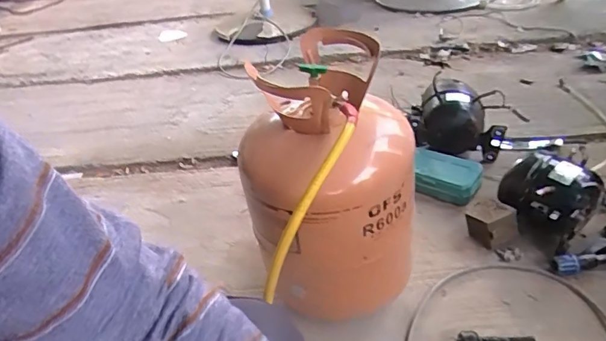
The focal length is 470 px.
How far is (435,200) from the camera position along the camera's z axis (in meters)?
0.962

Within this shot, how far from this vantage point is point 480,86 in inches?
54.27

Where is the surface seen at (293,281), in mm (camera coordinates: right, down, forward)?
(-13, 157, 669)

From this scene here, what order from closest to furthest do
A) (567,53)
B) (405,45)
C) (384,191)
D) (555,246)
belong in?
(384,191)
(555,246)
(567,53)
(405,45)

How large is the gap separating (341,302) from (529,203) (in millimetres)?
378

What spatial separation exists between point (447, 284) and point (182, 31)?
175.1 cm

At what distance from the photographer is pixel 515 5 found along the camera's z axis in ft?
6.044

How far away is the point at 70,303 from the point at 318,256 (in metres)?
0.409

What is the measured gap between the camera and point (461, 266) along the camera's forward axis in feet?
2.657

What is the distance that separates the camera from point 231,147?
3.969 ft

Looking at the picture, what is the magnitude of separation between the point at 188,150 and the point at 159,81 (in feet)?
1.920

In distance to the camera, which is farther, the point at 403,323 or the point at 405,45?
the point at 405,45

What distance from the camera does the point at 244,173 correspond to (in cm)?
64.3

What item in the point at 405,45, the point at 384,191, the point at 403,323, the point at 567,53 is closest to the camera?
the point at 384,191

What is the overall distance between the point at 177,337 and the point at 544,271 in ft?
2.257

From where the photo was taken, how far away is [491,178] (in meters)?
1.002

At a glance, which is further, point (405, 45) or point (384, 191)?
point (405, 45)

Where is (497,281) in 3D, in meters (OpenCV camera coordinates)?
(0.319, 0.181, 0.778)

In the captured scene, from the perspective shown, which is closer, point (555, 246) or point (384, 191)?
point (384, 191)

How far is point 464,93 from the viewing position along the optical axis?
3.415 feet

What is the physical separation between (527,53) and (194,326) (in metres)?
1.526

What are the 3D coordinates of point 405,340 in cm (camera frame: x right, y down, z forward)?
(15.4, 25.5, 71.4)

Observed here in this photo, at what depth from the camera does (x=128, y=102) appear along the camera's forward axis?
1.566 metres
